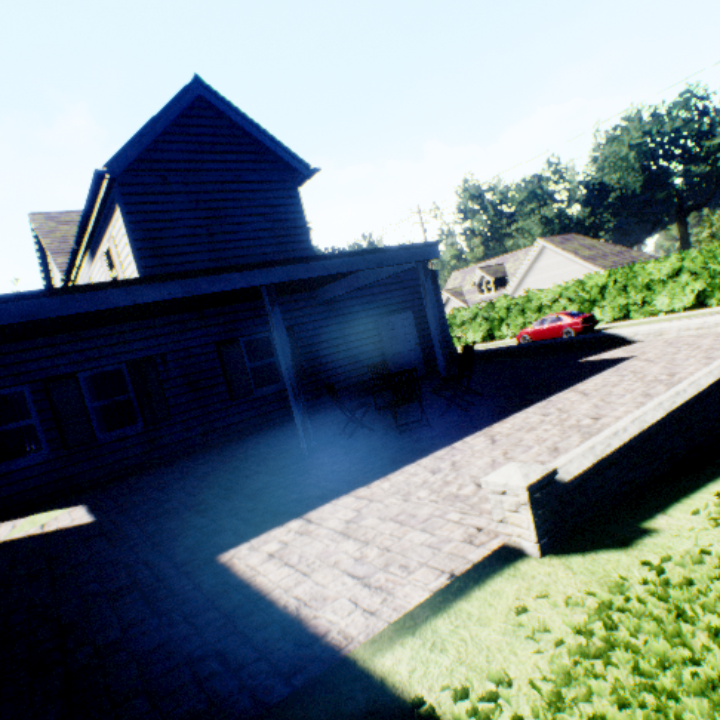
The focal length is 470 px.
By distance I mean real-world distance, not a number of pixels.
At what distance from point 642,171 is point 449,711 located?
9699 centimetres

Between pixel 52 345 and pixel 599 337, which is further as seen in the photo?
pixel 599 337

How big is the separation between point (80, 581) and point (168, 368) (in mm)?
7389

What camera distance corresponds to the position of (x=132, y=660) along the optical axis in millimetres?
3342

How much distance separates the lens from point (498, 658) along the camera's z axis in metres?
2.72

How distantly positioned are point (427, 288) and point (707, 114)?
9197 centimetres

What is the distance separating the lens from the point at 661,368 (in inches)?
345

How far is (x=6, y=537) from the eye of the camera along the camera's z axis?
25.5 ft

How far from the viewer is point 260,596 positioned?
12.6ft

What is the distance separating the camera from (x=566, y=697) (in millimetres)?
2363

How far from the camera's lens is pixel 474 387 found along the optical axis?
37.6ft

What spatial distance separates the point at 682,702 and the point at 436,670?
1220 millimetres

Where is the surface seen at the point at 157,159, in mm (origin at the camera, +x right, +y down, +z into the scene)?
(-5152, -5071, 12303)

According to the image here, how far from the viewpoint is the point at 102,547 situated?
6.06 metres

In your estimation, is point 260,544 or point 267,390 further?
point 267,390

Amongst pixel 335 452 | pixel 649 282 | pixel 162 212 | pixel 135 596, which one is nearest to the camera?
pixel 135 596

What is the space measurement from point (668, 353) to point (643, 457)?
6.16m

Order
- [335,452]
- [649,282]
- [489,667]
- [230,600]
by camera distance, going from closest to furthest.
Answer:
[489,667] → [230,600] → [335,452] → [649,282]

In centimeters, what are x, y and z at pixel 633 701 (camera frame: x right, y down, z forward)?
(131, 164, 220)

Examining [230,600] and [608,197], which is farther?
[608,197]

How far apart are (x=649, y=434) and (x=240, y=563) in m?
4.47

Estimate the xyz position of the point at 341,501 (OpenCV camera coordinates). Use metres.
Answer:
(-0.23, 1.74, 5.68)

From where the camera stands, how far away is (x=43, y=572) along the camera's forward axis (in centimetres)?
563
